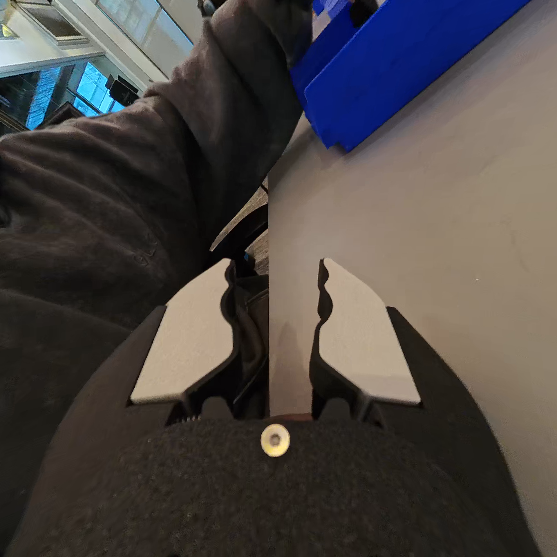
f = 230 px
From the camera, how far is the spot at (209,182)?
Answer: Approximately 0.406 meters
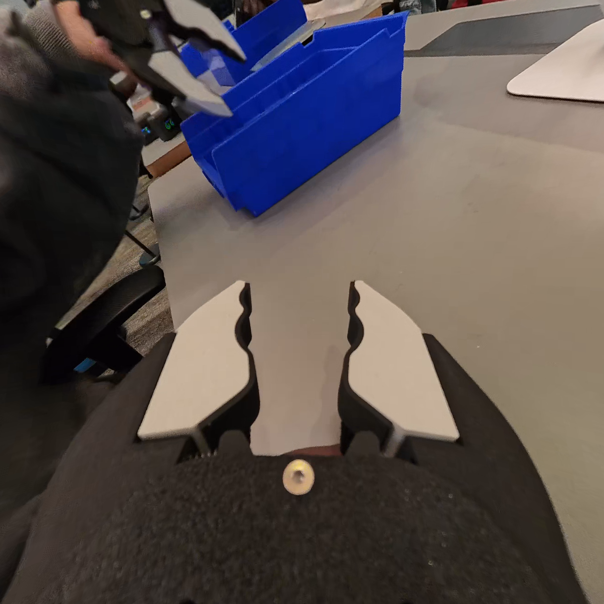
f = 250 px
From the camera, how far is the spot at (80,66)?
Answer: Approximately 0.284 meters
